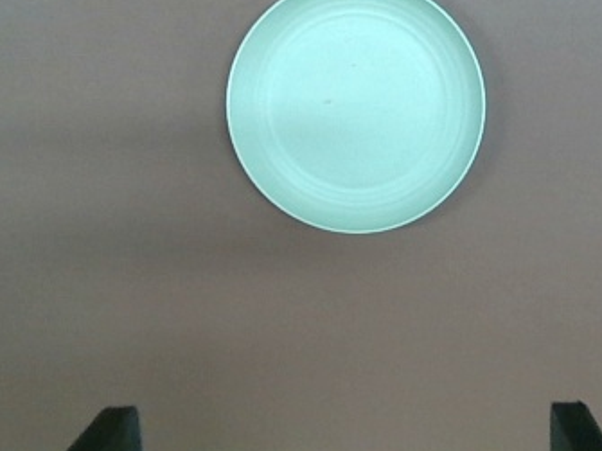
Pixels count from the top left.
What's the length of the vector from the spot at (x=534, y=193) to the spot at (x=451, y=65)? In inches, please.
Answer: 5.6
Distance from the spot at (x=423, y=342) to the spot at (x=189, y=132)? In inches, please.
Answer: 11.7
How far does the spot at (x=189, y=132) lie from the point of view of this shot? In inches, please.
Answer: 25.4
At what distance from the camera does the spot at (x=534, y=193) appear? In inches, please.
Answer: 24.3
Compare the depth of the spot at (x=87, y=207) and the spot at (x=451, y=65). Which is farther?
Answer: spot at (x=87, y=207)
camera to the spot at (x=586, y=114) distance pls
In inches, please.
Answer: 23.2
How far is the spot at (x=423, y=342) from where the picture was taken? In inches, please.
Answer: 26.6
